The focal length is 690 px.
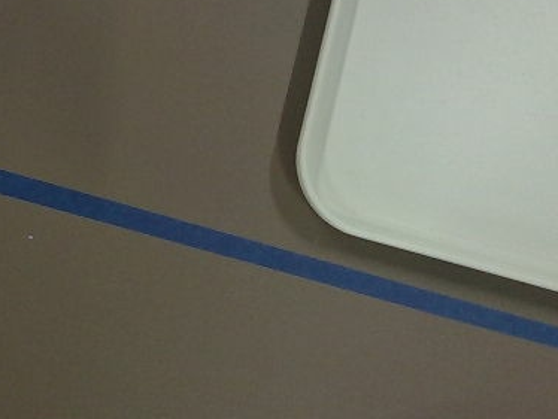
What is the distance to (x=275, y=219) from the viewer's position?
1.032 feet

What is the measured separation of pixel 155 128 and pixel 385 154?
0.107m

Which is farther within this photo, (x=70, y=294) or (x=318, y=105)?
(x=318, y=105)

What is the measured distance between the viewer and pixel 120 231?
0.963 ft

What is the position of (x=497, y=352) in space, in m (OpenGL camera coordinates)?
(0.102, -0.068, -0.343)

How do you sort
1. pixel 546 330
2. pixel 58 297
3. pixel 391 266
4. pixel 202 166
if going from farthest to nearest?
1. pixel 546 330
2. pixel 391 266
3. pixel 202 166
4. pixel 58 297

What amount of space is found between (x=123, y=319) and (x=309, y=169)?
105mm

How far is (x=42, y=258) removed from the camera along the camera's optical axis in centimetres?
28.3

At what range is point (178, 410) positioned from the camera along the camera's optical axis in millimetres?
296

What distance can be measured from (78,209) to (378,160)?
0.138 metres

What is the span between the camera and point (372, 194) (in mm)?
326

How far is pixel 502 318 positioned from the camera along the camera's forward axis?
1.131 feet

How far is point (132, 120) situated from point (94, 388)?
11.6 centimetres

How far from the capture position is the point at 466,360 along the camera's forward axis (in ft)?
1.109

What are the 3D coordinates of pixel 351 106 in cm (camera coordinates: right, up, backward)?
(3.3, 4.8, -32.5)

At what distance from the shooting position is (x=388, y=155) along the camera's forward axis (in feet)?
1.082

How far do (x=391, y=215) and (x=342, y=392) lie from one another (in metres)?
0.084

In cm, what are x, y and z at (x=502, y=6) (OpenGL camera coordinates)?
(10.9, 10.0, -35.3)

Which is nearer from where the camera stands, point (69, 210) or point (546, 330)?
point (69, 210)

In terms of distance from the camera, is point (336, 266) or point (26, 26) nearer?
point (26, 26)

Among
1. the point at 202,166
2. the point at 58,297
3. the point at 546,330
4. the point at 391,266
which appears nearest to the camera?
the point at 58,297

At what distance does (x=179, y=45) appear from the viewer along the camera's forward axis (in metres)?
0.306

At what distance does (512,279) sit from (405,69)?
113mm
